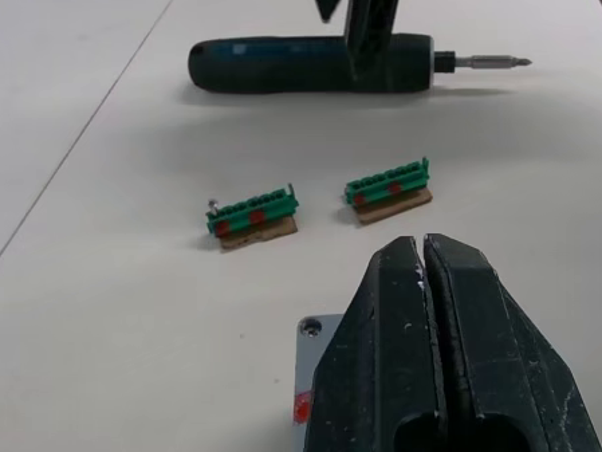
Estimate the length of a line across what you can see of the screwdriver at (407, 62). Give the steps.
Actual size ≈ 21.9 cm
Endpoints: (188, 65), (530, 61)
Size in pixels = √((530 − 188)² + (65 − 61)²) = 342 px
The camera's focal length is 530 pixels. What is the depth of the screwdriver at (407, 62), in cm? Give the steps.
Distance from the camera = focal length × actual size ÷ size in pixels = 530 × 21.9 ÷ 342 = 33.9 cm
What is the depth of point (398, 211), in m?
0.26
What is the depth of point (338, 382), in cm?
6.3
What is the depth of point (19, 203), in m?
0.28
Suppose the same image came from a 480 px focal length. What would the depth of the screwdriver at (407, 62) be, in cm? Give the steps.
Distance from the camera = focal length × actual size ÷ size in pixels = 480 × 21.9 ÷ 342 = 30.7 cm
